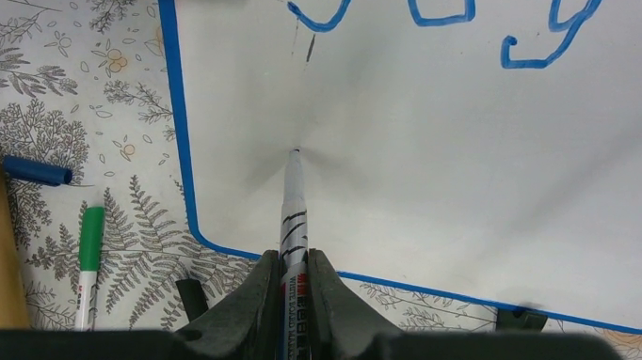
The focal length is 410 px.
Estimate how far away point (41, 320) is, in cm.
26.2
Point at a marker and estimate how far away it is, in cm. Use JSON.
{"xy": [293, 200], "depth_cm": 15.4}
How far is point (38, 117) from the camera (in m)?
0.282
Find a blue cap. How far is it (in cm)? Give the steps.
Pixel: (36, 172)
Edges: (1, 164), (70, 179)
Apparent span = √((70 - 1)² + (179 - 164)²) = 71 px
Actual span ≈ 4.5 cm
Depth = focal length · actual span / apparent span = 410 · 4.5 / 71 = 26.0 cm
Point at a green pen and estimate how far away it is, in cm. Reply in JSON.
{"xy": [88, 262], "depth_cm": 26.0}
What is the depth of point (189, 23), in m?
0.144
